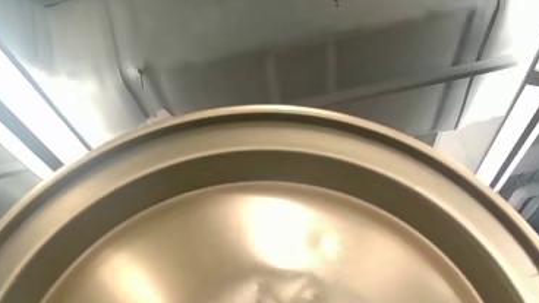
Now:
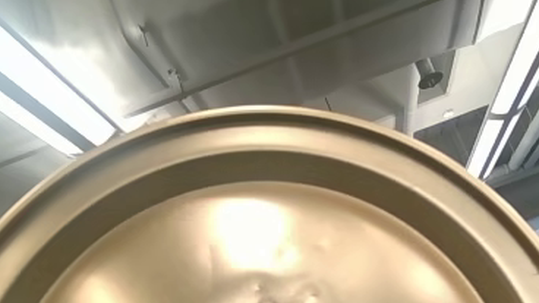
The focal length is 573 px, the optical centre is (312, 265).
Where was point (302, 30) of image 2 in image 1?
[295, 94]
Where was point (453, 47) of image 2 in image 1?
[436, 129]
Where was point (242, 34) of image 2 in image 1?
[236, 89]
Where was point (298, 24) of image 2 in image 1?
[291, 88]
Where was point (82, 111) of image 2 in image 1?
[67, 141]
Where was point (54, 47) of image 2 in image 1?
[51, 76]
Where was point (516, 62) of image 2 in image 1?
[493, 151]
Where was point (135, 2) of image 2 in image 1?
[137, 45]
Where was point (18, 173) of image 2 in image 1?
out of view
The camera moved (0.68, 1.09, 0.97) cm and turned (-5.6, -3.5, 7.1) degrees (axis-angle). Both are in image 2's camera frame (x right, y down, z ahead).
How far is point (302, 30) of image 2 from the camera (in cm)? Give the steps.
Match in image 1: (295, 94)
Lens distortion: small
With the camera's turn undone = (295, 94) rotated by (5.6, 3.5, -7.1) degrees = (305, 33)
Disparity in x = 305 − 302 = 3 px, too small to triangulate
Depth by eye ≈ 245.6 cm
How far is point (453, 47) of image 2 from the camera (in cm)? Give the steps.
Match in image 1: (436, 129)
Lens distortion: small
With the camera's turn undone = (436, 129) rotated by (5.6, 3.5, -7.1) degrees = (455, 48)
Disparity in x = 455 − 453 = 2 px, too small to triangulate
Depth by eye ≈ 287.3 cm
